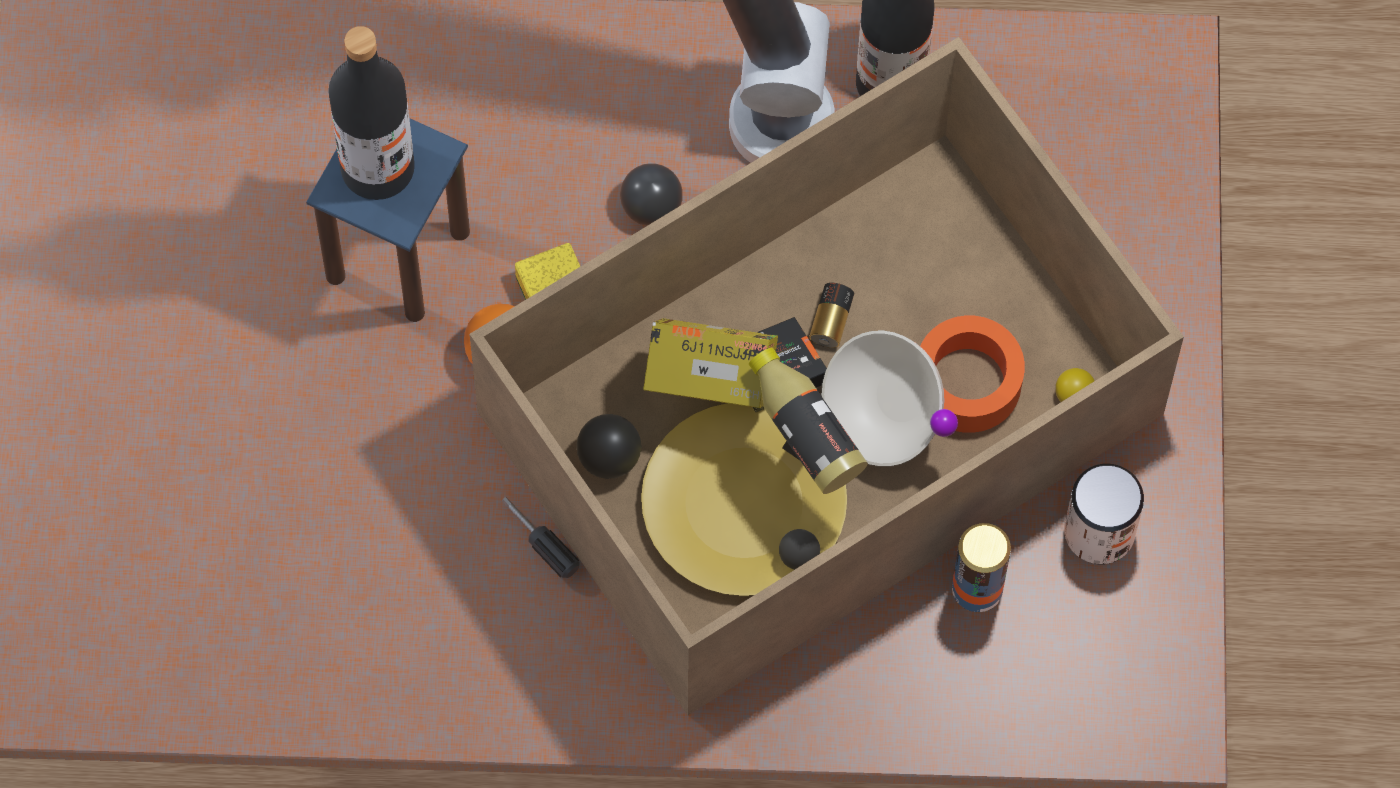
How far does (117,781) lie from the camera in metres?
5.880

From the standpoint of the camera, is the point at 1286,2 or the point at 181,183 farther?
the point at 1286,2

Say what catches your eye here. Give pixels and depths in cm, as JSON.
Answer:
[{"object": "can", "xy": [981, 567], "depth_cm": 500.0}]

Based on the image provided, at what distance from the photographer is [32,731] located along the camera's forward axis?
507.2cm

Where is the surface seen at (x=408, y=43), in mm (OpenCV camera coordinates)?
(-315, -379, 5354)

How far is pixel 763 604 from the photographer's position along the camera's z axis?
16.089 ft

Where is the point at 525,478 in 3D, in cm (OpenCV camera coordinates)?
(-18.2, 8.8, 516.5)

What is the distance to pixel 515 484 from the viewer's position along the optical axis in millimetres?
5172

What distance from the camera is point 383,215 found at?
16.563 ft

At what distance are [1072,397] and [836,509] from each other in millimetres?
310

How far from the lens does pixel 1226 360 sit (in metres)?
6.081

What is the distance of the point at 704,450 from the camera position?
16.979ft

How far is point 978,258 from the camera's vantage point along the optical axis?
5263 millimetres

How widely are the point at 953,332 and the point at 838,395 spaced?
137 mm

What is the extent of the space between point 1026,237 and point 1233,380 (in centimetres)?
88.4

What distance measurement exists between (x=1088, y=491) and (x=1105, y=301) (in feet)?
0.693
